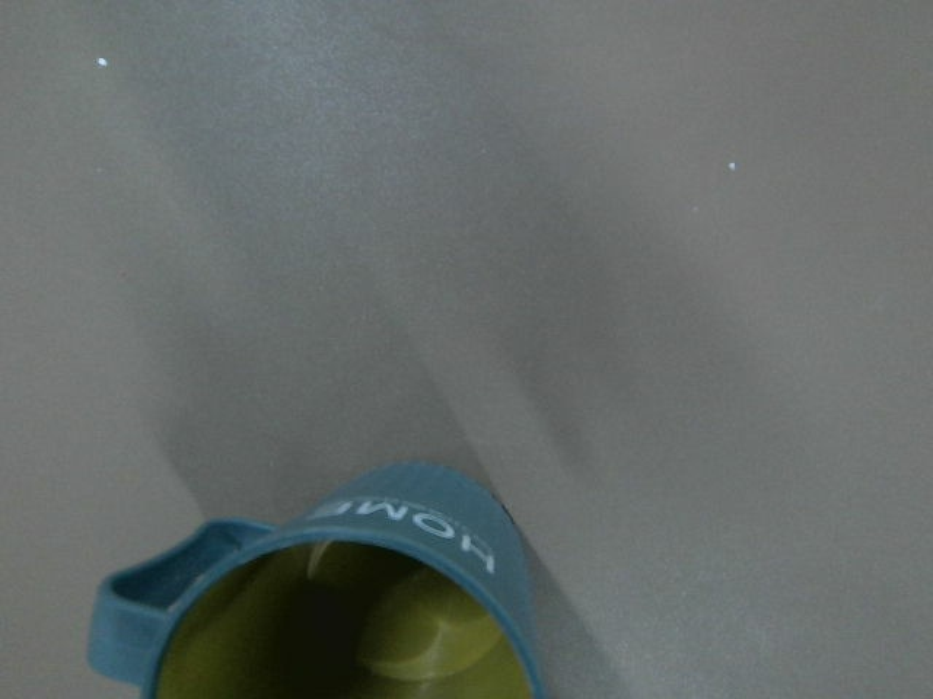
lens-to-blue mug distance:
231 mm
